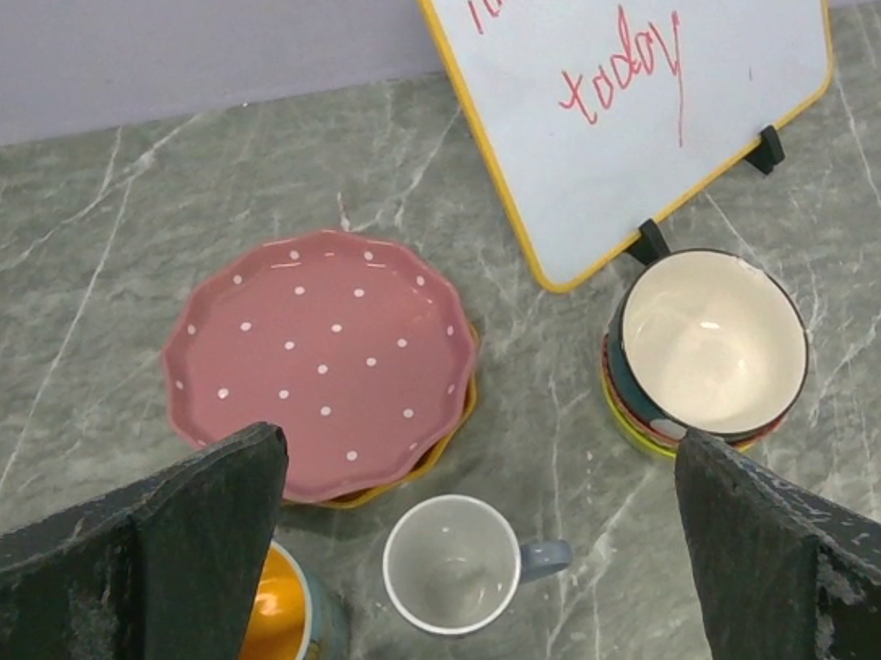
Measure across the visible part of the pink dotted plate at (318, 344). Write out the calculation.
Physical size ~ 19.6 cm
Opposite edges: (197, 288), (448, 431)
Apparent size = sqrt((448 - 197)**2 + (431 - 288)**2) = 289 px
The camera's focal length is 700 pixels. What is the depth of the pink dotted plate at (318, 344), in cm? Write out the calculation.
Distance = focal length * physical size / apparent size = 700 * 19.6 / 289 = 47.5 cm
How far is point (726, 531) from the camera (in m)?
0.11
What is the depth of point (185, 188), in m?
0.56
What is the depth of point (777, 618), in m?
0.09
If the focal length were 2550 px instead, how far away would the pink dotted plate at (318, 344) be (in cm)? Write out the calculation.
Distance = focal length * physical size / apparent size = 2550 * 19.6 / 289 = 172.9 cm
